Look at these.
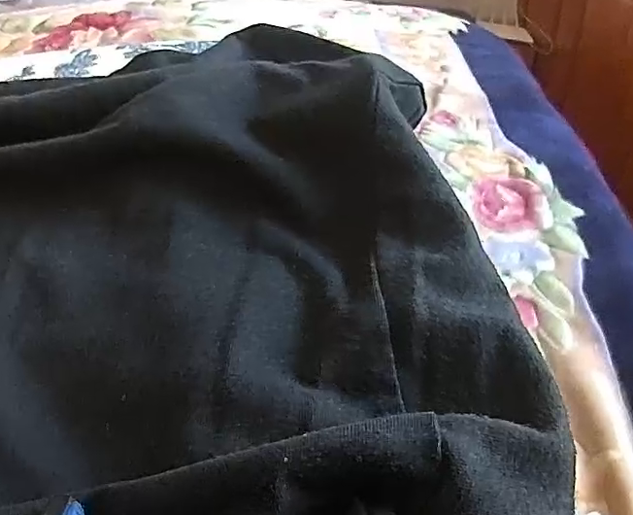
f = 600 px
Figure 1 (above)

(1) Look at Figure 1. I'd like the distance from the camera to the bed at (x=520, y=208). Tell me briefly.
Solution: Roughly 705 mm from the viewpoint.
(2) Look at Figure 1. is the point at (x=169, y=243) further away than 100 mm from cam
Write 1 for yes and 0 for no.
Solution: 1
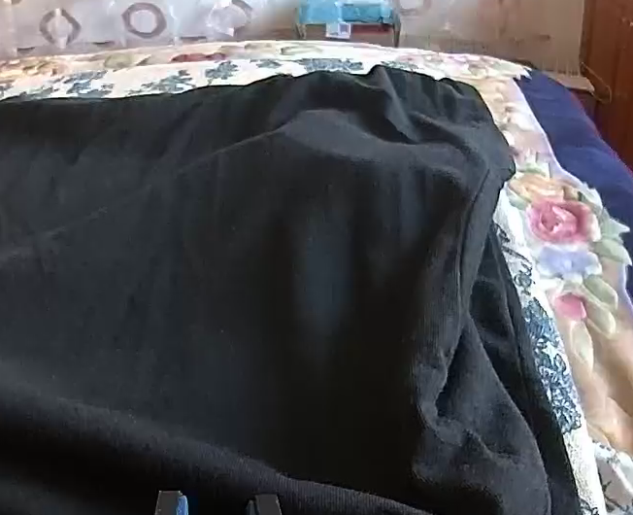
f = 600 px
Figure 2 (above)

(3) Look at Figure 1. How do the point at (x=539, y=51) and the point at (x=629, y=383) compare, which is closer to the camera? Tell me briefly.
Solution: The point at (x=629, y=383) is the nearer one.
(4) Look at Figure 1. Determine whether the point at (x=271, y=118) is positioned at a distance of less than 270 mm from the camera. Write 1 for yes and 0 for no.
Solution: 1
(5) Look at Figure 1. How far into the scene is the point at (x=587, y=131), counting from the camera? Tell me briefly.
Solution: The depth is 1587 mm.
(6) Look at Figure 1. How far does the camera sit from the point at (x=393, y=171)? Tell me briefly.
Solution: Its depth is about 174 mm.
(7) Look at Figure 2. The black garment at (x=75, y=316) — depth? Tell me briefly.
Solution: Close to 193 mm.
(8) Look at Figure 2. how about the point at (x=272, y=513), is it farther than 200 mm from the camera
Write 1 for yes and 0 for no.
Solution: 0
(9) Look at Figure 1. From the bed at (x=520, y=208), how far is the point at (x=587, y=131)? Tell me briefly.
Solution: 1081 mm
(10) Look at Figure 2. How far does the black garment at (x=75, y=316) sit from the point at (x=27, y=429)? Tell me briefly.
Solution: About 63 mm, straight-line.
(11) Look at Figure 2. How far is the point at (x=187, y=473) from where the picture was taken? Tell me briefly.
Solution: Approximately 129 mm.
